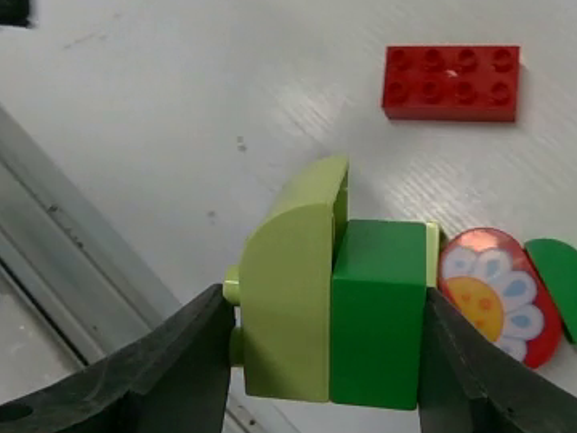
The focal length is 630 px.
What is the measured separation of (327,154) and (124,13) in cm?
15.7

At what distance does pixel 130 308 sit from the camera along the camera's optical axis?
1.143 ft

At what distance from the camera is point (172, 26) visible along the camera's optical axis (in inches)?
14.50

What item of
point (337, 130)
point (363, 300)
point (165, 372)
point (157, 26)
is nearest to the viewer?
point (165, 372)

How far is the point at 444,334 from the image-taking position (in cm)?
10.8

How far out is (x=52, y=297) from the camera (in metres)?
0.367

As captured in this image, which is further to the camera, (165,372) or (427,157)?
(427,157)

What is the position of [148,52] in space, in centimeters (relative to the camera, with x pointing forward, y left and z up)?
(37.1, 8.0, 9.5)

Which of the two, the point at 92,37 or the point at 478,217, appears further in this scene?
the point at 92,37

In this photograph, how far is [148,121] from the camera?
1.189 feet

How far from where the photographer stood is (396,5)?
32.5 cm

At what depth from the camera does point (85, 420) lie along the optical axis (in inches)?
2.88

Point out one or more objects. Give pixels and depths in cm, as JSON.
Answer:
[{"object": "green lego", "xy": [377, 311], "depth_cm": 12.9}]

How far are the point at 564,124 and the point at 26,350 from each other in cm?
30.3

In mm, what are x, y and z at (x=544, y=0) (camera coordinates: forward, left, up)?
(300, -126, 107)

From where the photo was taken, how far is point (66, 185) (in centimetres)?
37.5

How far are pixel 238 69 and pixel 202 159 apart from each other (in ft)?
0.174

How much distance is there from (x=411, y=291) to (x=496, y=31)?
0.223m
